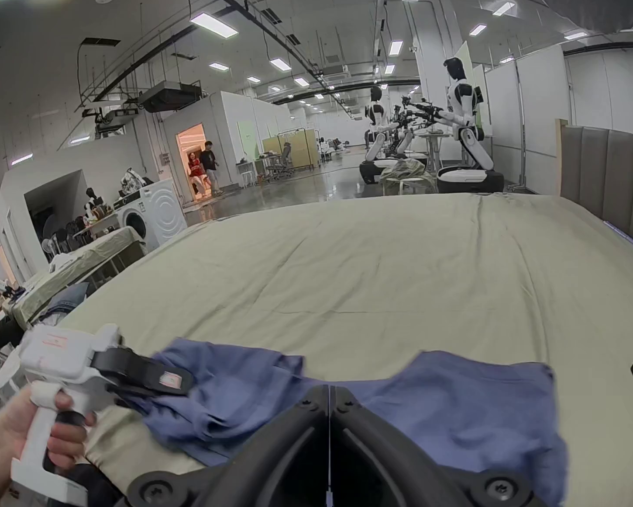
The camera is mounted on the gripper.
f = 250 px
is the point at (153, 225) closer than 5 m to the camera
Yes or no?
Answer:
yes
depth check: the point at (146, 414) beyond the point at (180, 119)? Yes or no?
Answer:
no
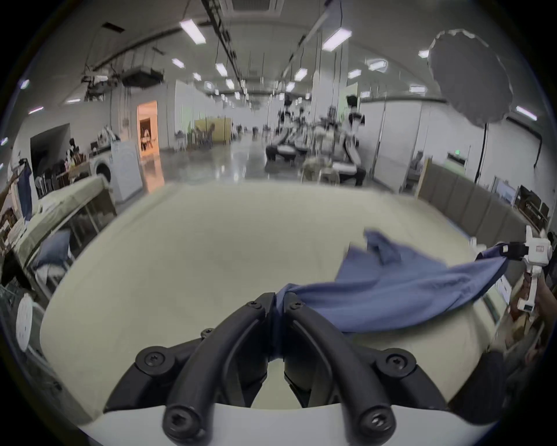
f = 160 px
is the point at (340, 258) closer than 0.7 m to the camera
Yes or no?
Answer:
yes
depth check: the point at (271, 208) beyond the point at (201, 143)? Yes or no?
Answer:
no
